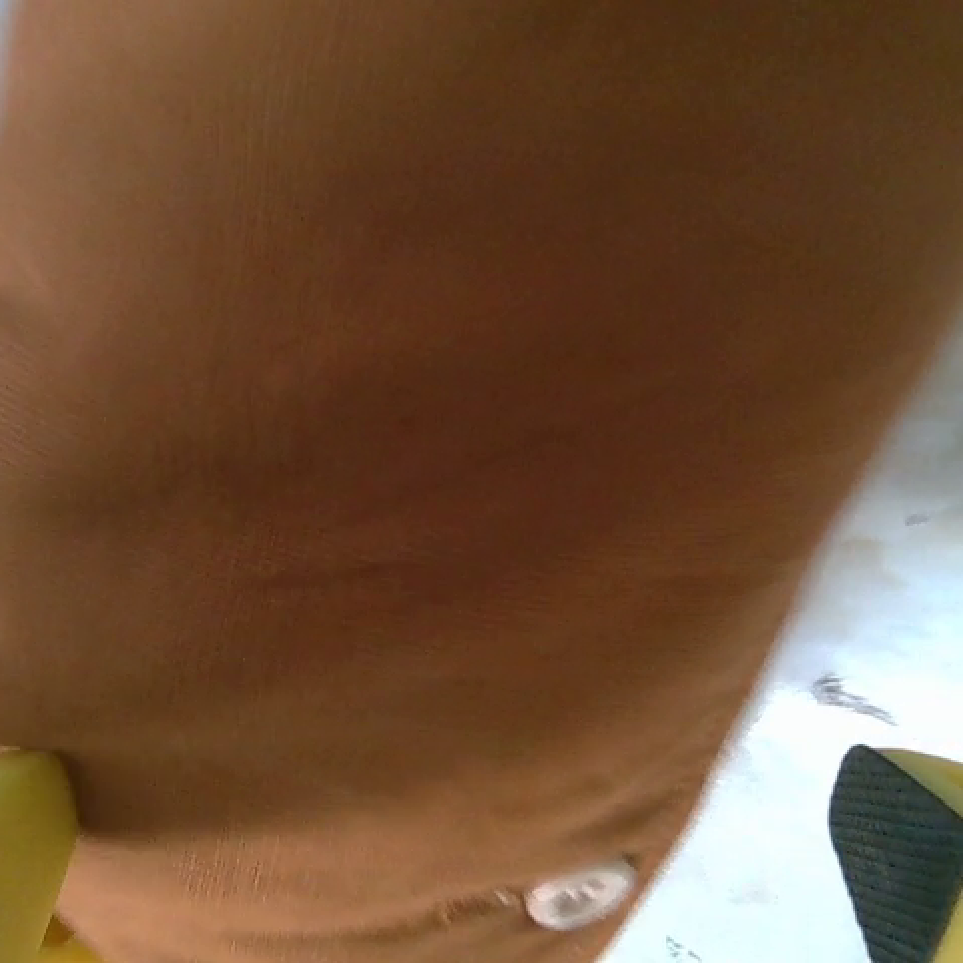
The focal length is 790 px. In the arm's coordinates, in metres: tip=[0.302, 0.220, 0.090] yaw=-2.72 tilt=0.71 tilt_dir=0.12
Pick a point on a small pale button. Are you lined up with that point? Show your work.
Small pale button: pixel (570, 901)
Where the gripper would land, going straight down: (461, 786)
Gap right in the image ~ 0.006 m
Gap up in the image ~ -0.025 m
Image right, in the arm's axes = (cos(yaw), sin(yaw)) = (cos(-2.72), sin(-2.72)) = (-0.912, -0.409)
Image up, in the arm's axes = (-sin(yaw), cos(yaw)) = (0.409, -0.912)
Move = gap right * image right + gap up * image up = 0.006 * (-0.912, -0.409) + (-0.025) * (0.409, -0.912) = (-0.016, 0.020) m
Target = tip + move = (0.302, 0.220) + (-0.016, 0.020) = (0.286, 0.240) m
Length of the move = sqrt((-0.016)**2 + 0.020**2) = 0.026 m
Lined up (within 0.02 m)? 0.026 >= 0.02, so no
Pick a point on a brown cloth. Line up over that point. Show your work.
Brown cloth: pixel (438, 366)
Where the gripper would land, going straight down: (461, 786)
Gap right in the image ~ -0.003 m
Gap up in the image ~ 0.050 m
Image right, in the arm's axes = (cos(yaw), sin(yaw)) = (cos(-2.72), sin(-2.72)) = (-0.912, -0.409)
Image up, in the arm's axes = (-sin(yaw), cos(yaw)) = (0.409, -0.912)
Move = gap right * image right + gap up * image up = -0.003 * (-0.912, -0.409) + 0.050 * (0.409, -0.912) = (0.023, -0.044) m
Target = tip + move = (0.302, 0.220) + (0.023, -0.044) = (0.325, 0.176) m
Length of the move = sqrt(0.023**2 + (-0.044)**2) = 0.050 m
Lined up already (within 0.02 m)? 0.050 >= 0.02, so no
